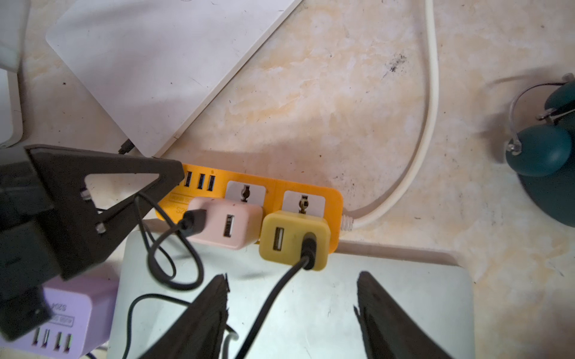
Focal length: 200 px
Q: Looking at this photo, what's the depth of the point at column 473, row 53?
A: Somewhere near 7.8 inches.
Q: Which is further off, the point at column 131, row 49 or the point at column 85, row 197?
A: Farther: the point at column 131, row 49
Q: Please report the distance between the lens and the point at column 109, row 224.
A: It's roughly 5.1 inches from the lens.
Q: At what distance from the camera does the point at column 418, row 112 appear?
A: I'd estimate 7.7 inches.
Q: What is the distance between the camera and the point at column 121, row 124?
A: It's 8.4 inches away.
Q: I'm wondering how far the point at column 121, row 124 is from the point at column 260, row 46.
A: Close to 6.6 inches.
